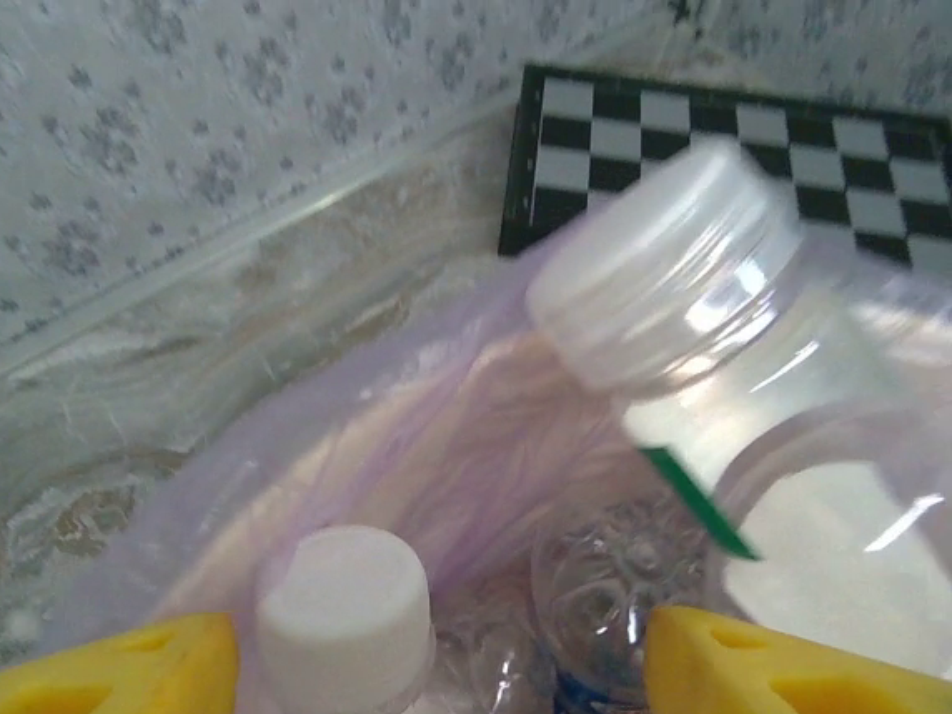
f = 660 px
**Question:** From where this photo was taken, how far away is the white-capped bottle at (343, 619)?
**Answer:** About 101 millimetres

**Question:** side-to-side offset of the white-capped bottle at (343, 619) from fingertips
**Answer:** 15 millimetres to the left

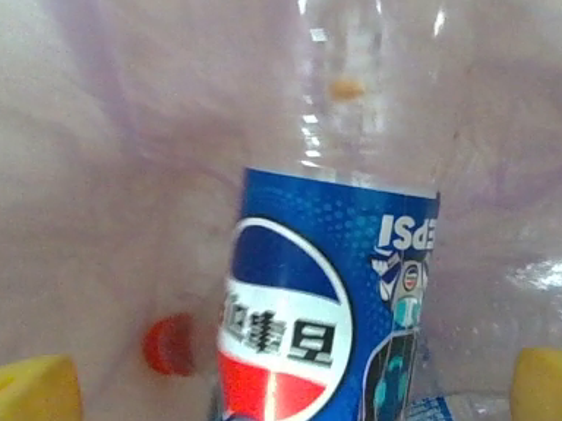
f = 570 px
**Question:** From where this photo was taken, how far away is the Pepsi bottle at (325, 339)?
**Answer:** About 134 millimetres

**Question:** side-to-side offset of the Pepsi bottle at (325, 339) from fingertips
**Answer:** 7 millimetres to the right

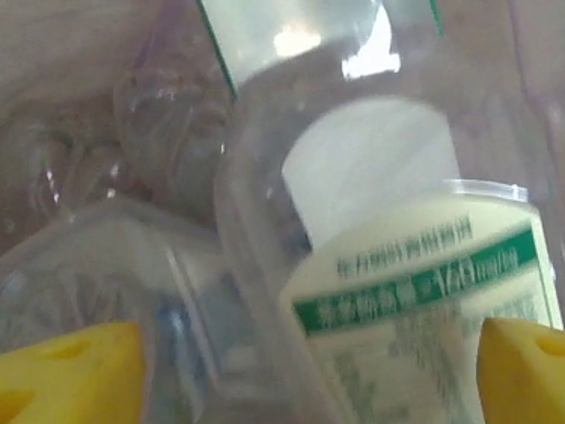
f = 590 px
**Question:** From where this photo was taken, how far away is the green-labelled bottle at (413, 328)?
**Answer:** About 94 millimetres

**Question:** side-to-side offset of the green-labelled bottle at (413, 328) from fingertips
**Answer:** 17 millimetres to the right

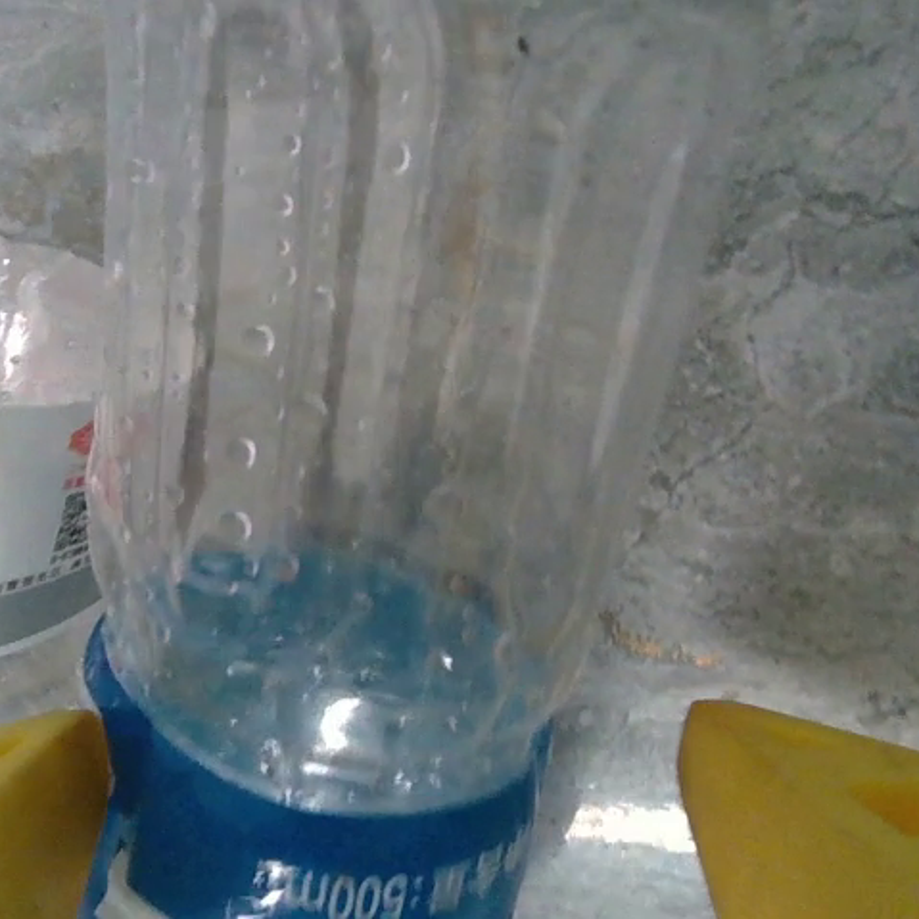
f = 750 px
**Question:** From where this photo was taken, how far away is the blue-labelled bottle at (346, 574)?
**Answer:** About 86 millimetres

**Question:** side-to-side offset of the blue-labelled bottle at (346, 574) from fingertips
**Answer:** 6 millimetres to the left

